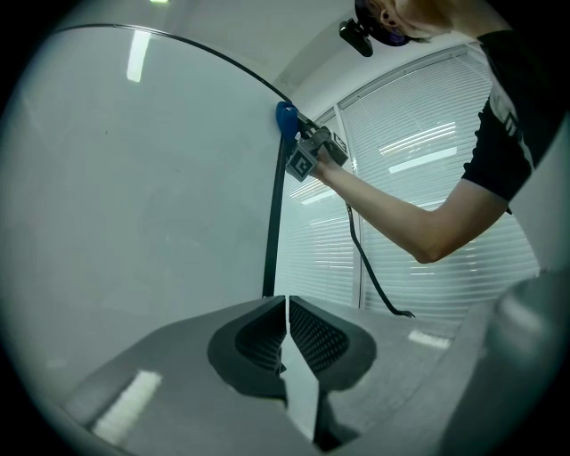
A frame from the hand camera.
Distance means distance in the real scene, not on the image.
The straight-line distance between the point at (394, 172) and the point at (359, 161) is 7.4 inches.
The straight-line distance between the cloth at (285, 117) and the point at (359, 293) is 24.5 inches.
The straight-line distance between the point at (278, 122) and the point at (394, 259) is 22.1 inches.
The straight-line distance between the point at (288, 268) and the point at (326, 118) is 42.6 inches.
In this image, the depth of the point at (326, 118) is roughly 31.2 inches.
Of the point at (359, 161) and the cloth at (285, 117), the one nearer the lens is the cloth at (285, 117).
The point at (288, 268) is farther from the camera than the point at (394, 172) by 15.4 inches.
